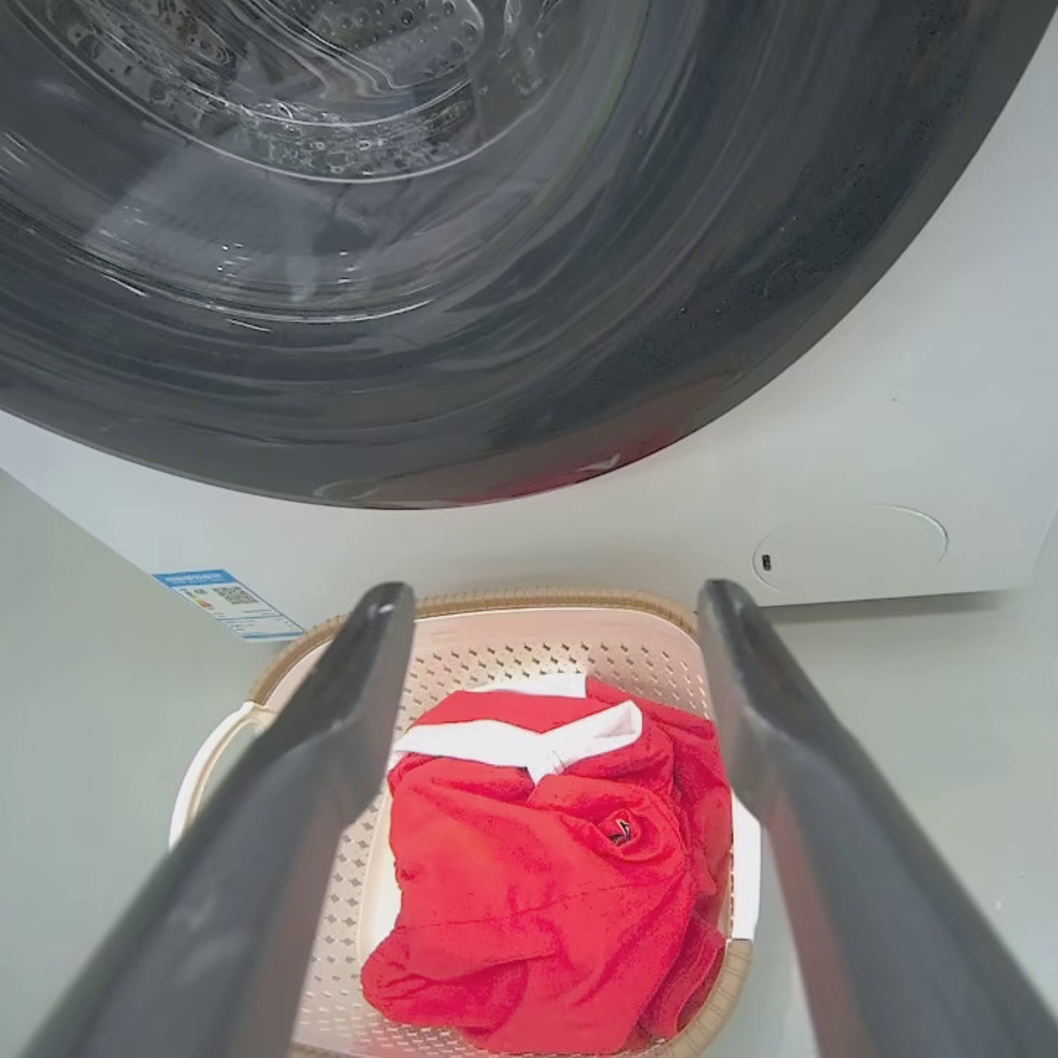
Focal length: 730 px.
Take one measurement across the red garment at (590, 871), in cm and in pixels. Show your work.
Physical size ≈ 17.4 cm
Edge pixels: (392, 843), (719, 890)
Size in the image = √((719 − 392)² + (890 − 843)²) = 330 px
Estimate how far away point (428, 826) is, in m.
0.390
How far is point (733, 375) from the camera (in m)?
0.314
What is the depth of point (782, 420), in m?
0.378
